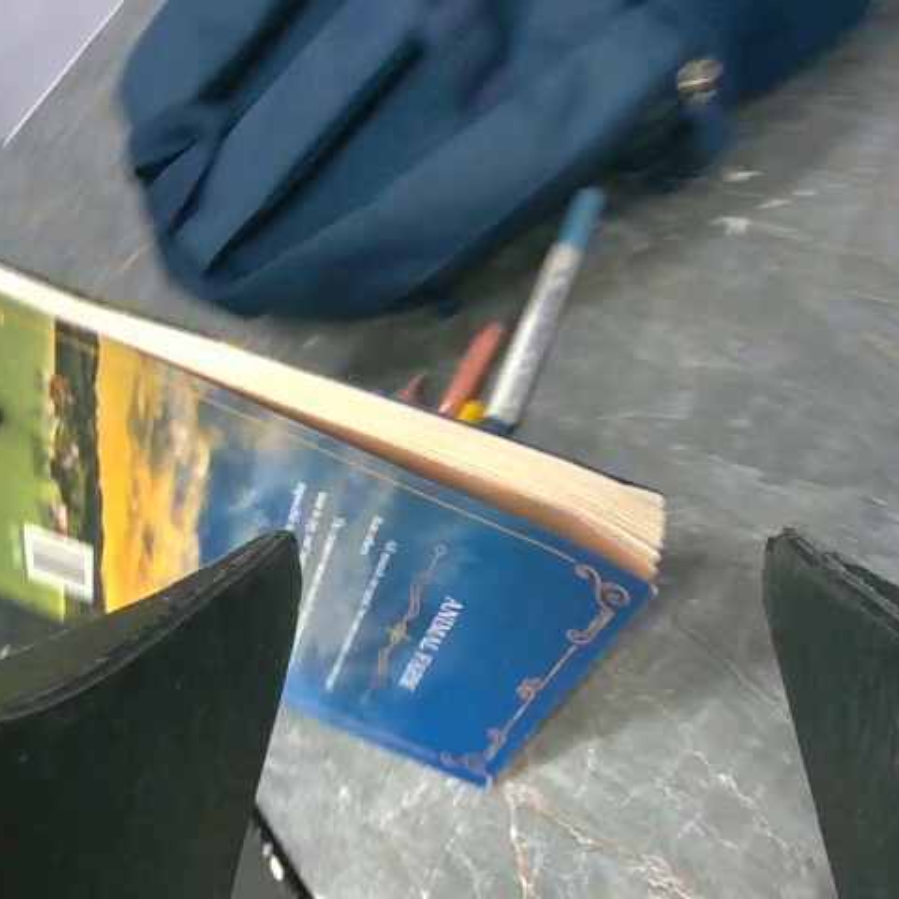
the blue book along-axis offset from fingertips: 2.4 inches
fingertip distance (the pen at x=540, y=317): 9.1 inches
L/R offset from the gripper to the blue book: Left 3.9 inches
